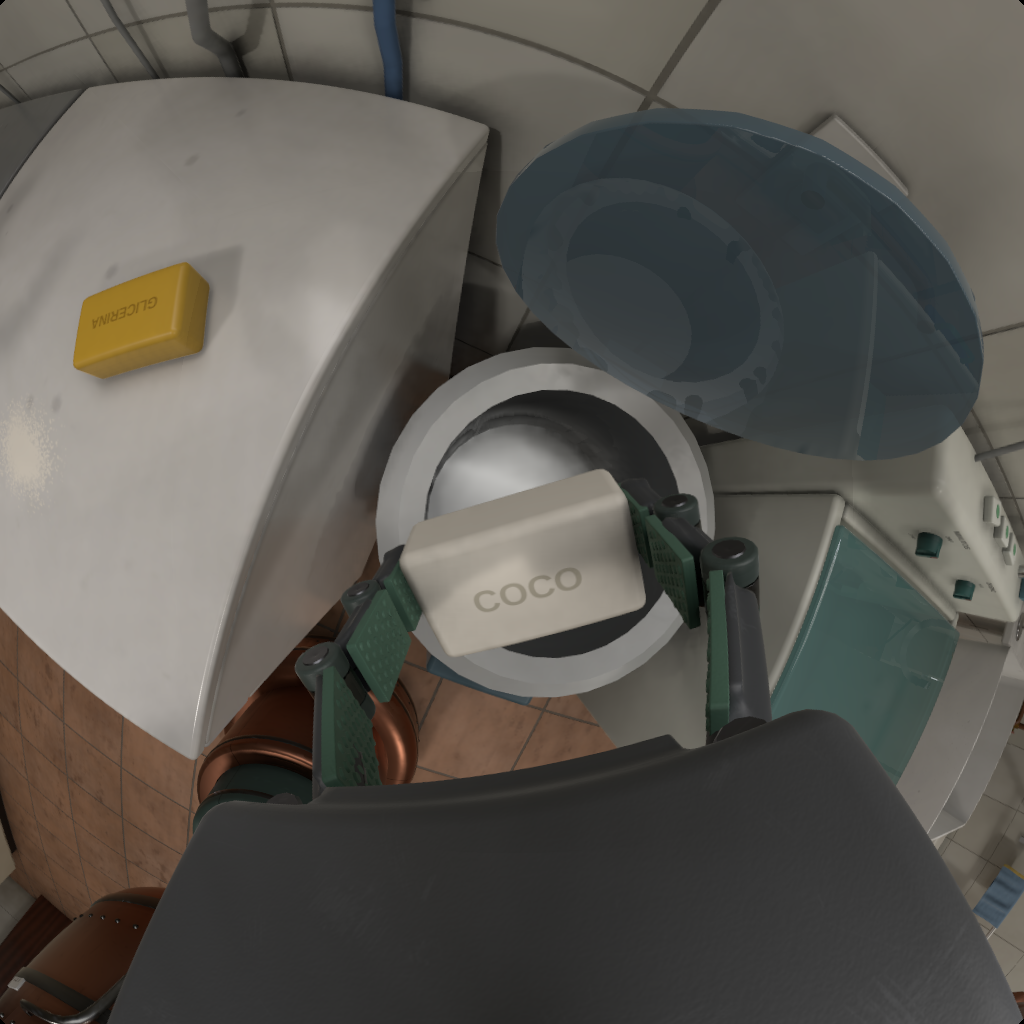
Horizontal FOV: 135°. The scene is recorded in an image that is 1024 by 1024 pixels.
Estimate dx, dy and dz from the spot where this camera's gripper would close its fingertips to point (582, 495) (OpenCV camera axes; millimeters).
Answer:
(23, -23, -10)

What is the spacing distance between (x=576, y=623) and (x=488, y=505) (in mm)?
60

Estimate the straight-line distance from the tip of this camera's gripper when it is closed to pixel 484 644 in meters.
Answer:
0.041

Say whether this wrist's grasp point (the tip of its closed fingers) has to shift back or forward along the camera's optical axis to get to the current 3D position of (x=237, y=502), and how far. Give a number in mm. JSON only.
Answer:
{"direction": "forward", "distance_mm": 63}

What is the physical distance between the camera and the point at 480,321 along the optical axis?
70.0 cm

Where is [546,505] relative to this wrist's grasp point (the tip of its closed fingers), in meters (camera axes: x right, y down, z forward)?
(0.010, -0.020, -0.008)

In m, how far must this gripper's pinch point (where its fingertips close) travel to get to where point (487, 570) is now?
0.016

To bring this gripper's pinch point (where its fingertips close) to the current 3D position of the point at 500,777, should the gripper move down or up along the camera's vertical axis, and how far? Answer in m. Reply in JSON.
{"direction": "down", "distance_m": 0.018}

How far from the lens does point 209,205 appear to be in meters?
0.216

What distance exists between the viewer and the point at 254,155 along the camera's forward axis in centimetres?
21.9

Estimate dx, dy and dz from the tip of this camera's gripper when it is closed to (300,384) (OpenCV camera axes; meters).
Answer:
(-0.133, -0.096, 0.069)

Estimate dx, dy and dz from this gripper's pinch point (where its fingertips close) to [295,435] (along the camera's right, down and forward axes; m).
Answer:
(-0.138, -0.065, 0.075)

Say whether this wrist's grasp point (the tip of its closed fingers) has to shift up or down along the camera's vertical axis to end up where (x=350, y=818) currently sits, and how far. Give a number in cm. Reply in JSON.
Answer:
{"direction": "down", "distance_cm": 2.0}

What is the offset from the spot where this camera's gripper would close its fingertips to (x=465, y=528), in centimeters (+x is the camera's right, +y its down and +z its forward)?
(-2.1, -1.1, -0.5)

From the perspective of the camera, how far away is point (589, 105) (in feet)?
0.721

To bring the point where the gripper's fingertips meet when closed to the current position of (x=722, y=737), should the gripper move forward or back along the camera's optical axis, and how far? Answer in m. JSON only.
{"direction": "back", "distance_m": 0.124}

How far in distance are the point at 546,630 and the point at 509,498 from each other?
0.185 ft

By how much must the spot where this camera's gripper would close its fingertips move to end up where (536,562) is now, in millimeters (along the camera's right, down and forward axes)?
(6, 1, -10)

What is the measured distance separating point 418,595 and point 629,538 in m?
0.084

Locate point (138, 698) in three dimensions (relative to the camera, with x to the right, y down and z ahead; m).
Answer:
(-0.279, 0.139, 0.218)
